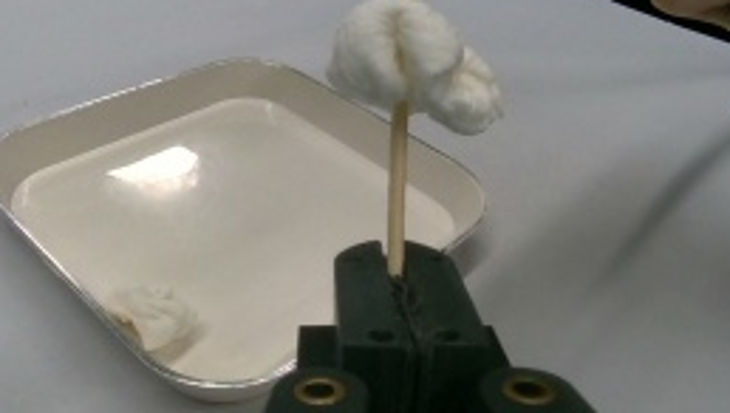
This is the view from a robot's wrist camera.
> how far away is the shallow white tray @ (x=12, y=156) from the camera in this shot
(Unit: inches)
about 8.9 inches
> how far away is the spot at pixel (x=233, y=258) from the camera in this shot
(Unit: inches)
about 8.6 inches
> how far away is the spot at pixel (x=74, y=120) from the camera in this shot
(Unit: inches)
about 9.6 inches
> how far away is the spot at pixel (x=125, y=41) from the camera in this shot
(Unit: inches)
about 13.3 inches
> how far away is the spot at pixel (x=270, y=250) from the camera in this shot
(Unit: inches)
about 8.8 inches
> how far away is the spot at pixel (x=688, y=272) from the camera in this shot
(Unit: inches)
about 10.1 inches
